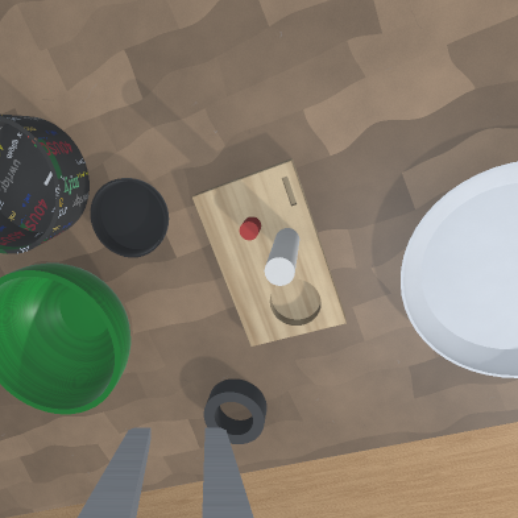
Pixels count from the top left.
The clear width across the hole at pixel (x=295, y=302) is 1.5 inches.
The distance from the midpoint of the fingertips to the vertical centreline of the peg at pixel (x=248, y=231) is 0.7 inches.
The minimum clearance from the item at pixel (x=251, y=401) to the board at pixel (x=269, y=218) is 1.6 inches.
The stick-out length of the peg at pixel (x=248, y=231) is 0.6 inches.
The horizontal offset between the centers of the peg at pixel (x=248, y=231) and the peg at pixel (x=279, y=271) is 1.0 inches.
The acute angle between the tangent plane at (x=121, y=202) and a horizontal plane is 0 deg.
